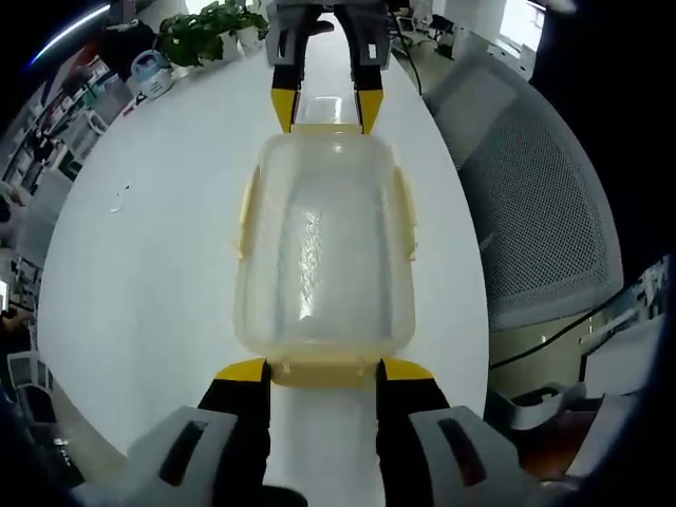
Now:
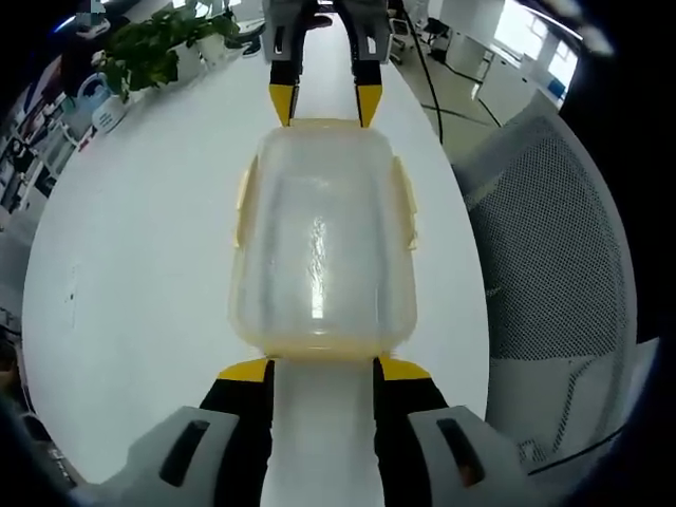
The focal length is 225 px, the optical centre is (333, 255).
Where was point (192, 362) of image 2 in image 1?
[245, 180]
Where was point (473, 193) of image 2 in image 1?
[440, 111]
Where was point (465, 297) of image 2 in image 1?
[433, 149]
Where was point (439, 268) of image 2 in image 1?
[413, 134]
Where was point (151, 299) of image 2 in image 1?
[217, 157]
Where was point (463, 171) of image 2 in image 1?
[431, 99]
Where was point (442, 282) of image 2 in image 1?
[415, 140]
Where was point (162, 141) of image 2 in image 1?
[220, 91]
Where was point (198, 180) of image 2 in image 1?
[256, 103]
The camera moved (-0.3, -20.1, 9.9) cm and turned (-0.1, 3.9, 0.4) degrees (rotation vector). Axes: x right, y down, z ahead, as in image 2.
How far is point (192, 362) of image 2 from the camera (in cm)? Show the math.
In image 1: (245, 180)
Lens distortion: too large to triangulate
Estimated depth ≈ 16.3 cm
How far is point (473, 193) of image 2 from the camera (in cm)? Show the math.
In image 1: (440, 111)
Lens distortion: too large to triangulate
Estimated depth ≈ 24.8 cm
